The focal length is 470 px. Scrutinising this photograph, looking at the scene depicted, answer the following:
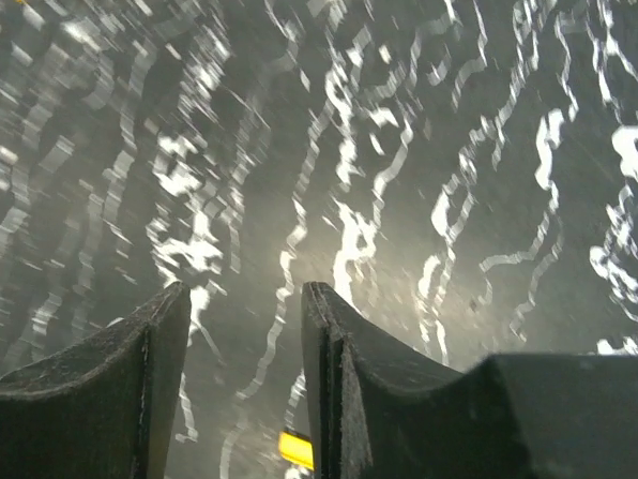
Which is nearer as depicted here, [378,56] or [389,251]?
[389,251]

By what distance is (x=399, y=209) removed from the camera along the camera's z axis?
12.31 inches

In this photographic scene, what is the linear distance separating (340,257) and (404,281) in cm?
4.3

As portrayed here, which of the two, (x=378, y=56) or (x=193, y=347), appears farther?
(x=378, y=56)

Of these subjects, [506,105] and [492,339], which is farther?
[506,105]

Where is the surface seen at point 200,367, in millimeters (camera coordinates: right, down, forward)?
(-77, 83, 295)

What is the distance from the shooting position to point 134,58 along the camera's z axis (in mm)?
335

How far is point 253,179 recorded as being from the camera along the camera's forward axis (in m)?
0.317

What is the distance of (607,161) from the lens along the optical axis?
1.041 ft

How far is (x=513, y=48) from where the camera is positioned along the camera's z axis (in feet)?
1.091

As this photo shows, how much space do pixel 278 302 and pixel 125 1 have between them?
0.261m

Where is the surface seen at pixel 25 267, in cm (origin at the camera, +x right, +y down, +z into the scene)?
(-20.8, 2.0, 30.7)

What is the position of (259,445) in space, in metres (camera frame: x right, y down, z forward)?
(-0.037, 0.128, 0.286)

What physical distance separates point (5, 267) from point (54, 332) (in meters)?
0.061

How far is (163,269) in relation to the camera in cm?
30.6

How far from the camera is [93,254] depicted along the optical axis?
0.309 m

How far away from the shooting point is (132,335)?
0.309 feet

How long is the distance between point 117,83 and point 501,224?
0.288m

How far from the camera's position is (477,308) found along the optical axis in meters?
0.301

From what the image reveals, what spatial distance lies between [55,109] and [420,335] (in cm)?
30.6

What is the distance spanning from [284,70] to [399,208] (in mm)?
129
